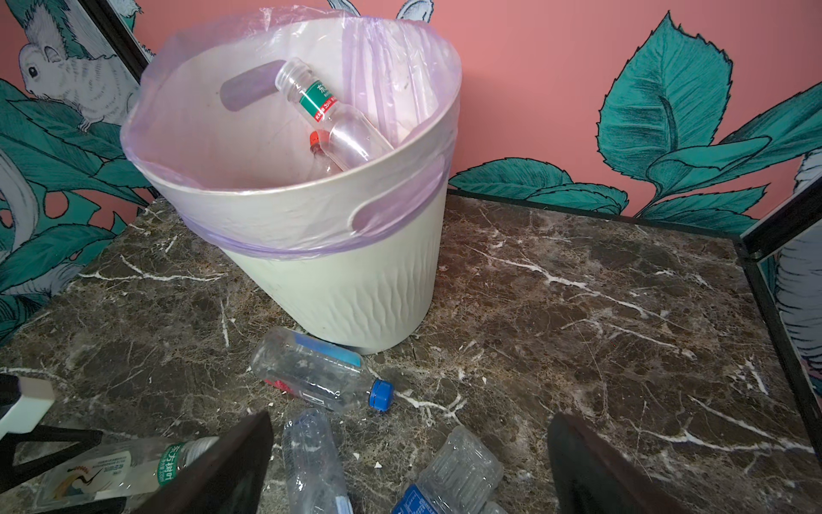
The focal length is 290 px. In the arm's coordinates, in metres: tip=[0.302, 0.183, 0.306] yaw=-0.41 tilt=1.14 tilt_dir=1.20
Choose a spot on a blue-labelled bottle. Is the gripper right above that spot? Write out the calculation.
Blue-labelled bottle: at (455, 486)
Spot straight below the gripper: (426, 481)
Offset right in the picture ≈ 0.027 m
Offset up in the picture ≈ -0.004 m
Picture right, in the arm's axes = (cos(yaw), sin(yaw)) = (cos(-0.41), sin(-0.41)) = (0.917, -0.399)
Picture up, in the arm's axes = (-sin(yaw), cos(yaw)) = (0.399, 0.917)
Move = offset right × picture right + offset up × picture up = 0.027 × (0.917, -0.399) + (-0.004) × (0.399, 0.917) = (0.023, -0.014) m
New position = tip + move = (0.302, 0.183) + (0.023, -0.014) = (0.325, 0.169) m
Length of the move = √(0.023² + (-0.014)²) = 0.027 m
Lined up (within 0.02 m)? 0.027 ≥ 0.02, so no
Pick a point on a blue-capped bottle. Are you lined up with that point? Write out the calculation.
Blue-capped bottle: at (306, 366)
Spot straight below the gripper: (426, 481)
Offset right in the picture ≈ -0.150 m
Offset up in the picture ≈ 0.118 m
Picture right, in the arm's axes = (cos(yaw), sin(yaw)) = (cos(-0.41), sin(-0.41)) = (0.917, -0.399)
Picture up, in the arm's axes = (-sin(yaw), cos(yaw)) = (0.399, 0.917)
Move = offset right × picture right + offset up × picture up = -0.150 × (0.917, -0.399) + 0.118 × (0.399, 0.917) = (-0.090, 0.168) m
New position = tip + move = (0.302, 0.183) + (-0.090, 0.168) = (0.212, 0.351) m
Length of the move = √((-0.090)² + 0.168²) = 0.191 m
Lined up (within 0.02 m)? 0.191 ≥ 0.02, so no
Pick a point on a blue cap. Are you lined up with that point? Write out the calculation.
Blue cap: at (381, 398)
Spot straight below the gripper: (426, 481)
Offset right in the picture ≈ -0.049 m
Offset up in the picture ≈ 0.076 m
Picture right, in the arm's axes = (cos(yaw), sin(yaw)) = (cos(-0.41), sin(-0.41)) = (0.917, -0.399)
Picture up, in the arm's axes = (-sin(yaw), cos(yaw)) = (0.399, 0.917)
Move = offset right × picture right + offset up × picture up = -0.049 × (0.917, -0.399) + 0.076 × (0.399, 0.917) = (-0.015, 0.089) m
New position = tip + move = (0.302, 0.183) + (-0.015, 0.089) = (0.287, 0.272) m
Length of the move = √((-0.015)² + 0.089²) = 0.090 m
Lined up (within 0.02 m)? 0.090 ≥ 0.02, so no
